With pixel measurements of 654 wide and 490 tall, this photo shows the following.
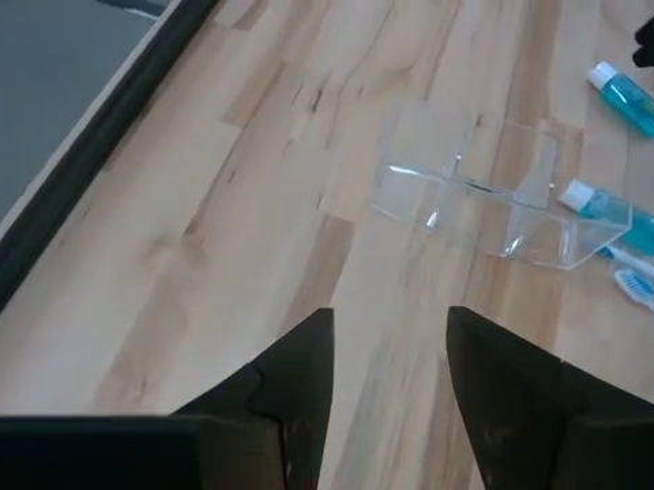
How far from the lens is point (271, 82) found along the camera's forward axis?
437mm

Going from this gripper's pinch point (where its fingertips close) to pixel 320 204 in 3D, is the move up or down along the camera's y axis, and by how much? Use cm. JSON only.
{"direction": "up", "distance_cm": 5.4}

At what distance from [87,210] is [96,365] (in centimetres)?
13.0

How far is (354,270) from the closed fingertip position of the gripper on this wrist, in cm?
24.6

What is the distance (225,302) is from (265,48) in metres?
0.270

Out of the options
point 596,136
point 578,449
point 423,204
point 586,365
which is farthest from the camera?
point 596,136

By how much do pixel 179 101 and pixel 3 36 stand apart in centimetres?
180.4

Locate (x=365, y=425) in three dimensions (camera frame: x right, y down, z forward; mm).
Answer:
(27, 126, 306)

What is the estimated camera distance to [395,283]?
1.149 feet

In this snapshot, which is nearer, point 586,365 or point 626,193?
point 586,365

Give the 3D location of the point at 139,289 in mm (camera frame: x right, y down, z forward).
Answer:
(-143, 34, 347)

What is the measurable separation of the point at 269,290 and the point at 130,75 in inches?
9.57

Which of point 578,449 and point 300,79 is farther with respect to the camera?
point 300,79

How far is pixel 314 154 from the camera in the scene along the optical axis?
401 millimetres

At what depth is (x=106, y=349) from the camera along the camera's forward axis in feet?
1.074

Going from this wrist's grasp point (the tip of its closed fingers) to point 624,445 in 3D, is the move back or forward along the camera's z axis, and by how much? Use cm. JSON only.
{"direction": "back", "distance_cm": 6.3}

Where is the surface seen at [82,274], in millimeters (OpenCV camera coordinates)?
(-188, 23, 351)

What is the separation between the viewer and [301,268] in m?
0.355

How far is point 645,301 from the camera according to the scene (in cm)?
33.9

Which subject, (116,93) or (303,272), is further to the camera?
(116,93)

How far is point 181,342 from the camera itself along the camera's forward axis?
33.0 cm

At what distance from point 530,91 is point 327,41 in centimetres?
21.5

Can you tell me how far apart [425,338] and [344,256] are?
0.091 meters

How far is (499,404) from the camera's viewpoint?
75 millimetres

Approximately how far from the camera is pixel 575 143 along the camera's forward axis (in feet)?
1.349

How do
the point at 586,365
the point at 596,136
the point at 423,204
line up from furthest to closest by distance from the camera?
the point at 596,136
the point at 423,204
the point at 586,365

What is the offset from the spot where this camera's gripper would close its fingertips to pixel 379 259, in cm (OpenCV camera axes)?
(2.6, -0.8, 25.0)
